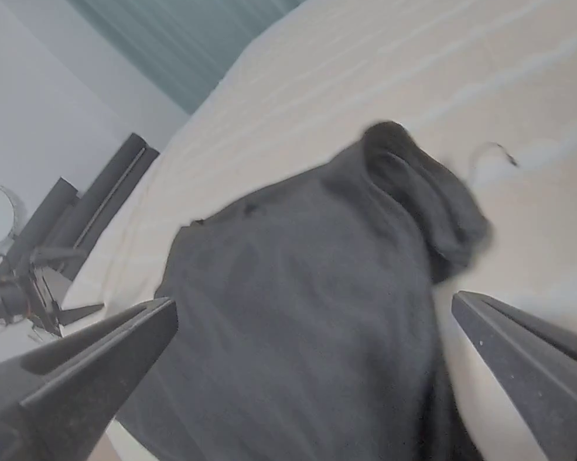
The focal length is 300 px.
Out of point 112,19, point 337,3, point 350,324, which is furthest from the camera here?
point 112,19

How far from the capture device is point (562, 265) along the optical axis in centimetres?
10.2

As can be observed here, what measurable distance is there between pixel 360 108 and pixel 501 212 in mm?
182

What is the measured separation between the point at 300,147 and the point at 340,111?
2.29 inches

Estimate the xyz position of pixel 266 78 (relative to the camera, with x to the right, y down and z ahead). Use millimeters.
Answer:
(-50, -320, 592)

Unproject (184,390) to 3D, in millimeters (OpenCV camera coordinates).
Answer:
(-74, 118, 212)

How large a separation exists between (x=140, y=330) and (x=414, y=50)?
318mm

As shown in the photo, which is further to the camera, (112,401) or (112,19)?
(112,19)

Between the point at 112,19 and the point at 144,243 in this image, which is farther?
the point at 112,19

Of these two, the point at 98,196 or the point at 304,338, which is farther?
the point at 98,196

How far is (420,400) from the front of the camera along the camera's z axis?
0.373 ft

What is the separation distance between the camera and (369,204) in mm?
184

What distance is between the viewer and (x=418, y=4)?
29.9 cm

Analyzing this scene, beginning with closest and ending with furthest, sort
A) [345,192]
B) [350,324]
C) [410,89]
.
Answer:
[350,324] < [345,192] < [410,89]

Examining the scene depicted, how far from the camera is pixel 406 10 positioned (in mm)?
317

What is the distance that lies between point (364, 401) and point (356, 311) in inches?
1.74

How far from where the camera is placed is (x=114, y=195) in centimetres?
210.7

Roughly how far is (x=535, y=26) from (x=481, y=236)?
181 millimetres

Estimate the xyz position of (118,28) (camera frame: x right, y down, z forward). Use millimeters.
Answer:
(-1354, -1454, 1812)

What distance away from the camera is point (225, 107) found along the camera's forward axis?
0.702 m

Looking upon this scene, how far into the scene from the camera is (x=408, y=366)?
12.5cm

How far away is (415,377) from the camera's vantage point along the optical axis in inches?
4.73

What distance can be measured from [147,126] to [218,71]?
2.610 feet
